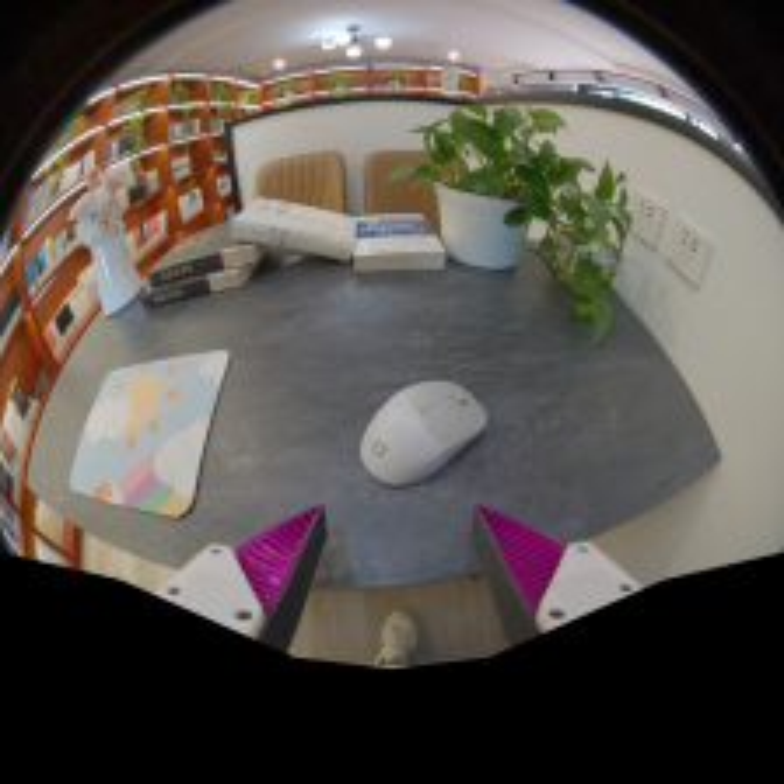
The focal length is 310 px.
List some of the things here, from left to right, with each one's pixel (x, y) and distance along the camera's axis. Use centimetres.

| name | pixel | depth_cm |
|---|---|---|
| book | [211, 250] | 40.8 |
| book | [232, 278] | 42.1 |
| book | [285, 225] | 40.8 |
| brown chair | [309, 180] | 103.8 |
| brown chair | [383, 194] | 90.4 |
| book | [397, 243] | 45.3 |
| white computer mouse | [425, 425] | 21.9 |
| white vase | [474, 232] | 41.1 |
| potted green plant | [495, 173] | 29.0 |

